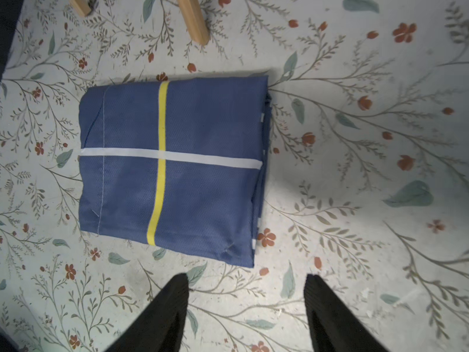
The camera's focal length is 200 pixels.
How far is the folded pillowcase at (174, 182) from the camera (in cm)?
18.5
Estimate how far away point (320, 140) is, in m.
0.178
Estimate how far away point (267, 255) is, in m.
0.185
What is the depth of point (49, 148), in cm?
27.3
